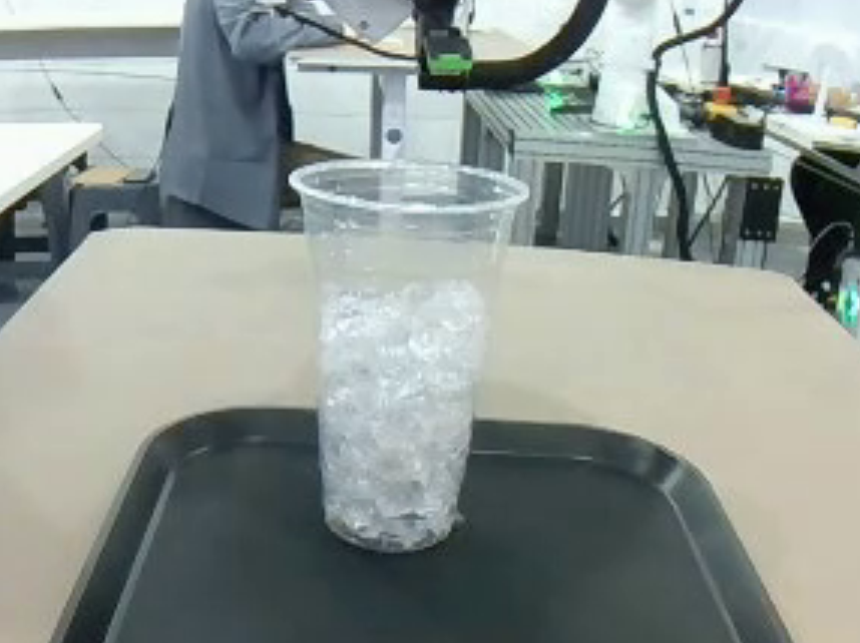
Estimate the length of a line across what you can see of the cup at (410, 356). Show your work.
Physical span ≈ 16.0 cm
Opposite edges: (410, 163), (410, 551)
Span in the image = 551 - 163 = 388 px
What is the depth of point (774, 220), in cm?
234.2
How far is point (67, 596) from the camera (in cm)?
41.7
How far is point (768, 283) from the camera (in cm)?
82.2
